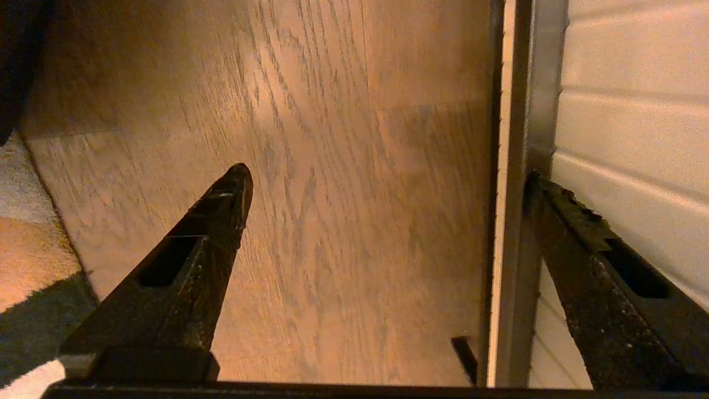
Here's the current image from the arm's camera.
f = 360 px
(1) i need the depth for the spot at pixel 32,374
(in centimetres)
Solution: 45.8
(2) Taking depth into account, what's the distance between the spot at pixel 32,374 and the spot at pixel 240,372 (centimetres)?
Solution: 25.9
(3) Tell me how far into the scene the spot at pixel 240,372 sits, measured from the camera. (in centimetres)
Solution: 49.7
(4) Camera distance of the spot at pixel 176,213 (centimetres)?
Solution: 41.5
